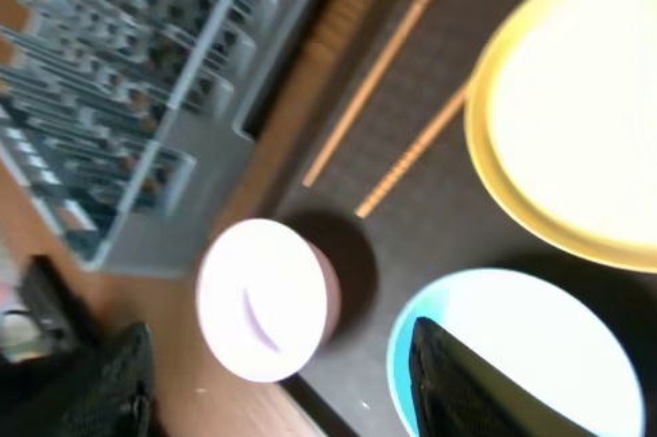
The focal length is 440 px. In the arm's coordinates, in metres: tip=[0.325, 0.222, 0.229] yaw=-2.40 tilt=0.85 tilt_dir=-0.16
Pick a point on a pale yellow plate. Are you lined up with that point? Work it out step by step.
Pale yellow plate: at (587, 103)
Spot straight below the gripper: (475, 313)
Offset right in the picture ≈ 0.071 m
Offset up in the picture ≈ 0.125 m
Picture right, in the arm's axes = (cos(yaw), sin(yaw)) = (cos(-2.40), sin(-2.40)) = (-0.737, -0.675)
Picture up, in the arm's axes = (-sin(yaw), cos(yaw)) = (0.675, -0.737)
Move = offset right × picture right + offset up × picture up = 0.071 × (-0.737, -0.675) + 0.125 × (0.675, -0.737) = (0.032, -0.140) m
Goal = tip + move = (0.325, 0.222) + (0.032, -0.140) = (0.357, 0.082) m
Length of the move = √(0.032² + (-0.140)²) = 0.144 m
Lined up (within 0.02 m)? 0.144 ≥ 0.02, so no
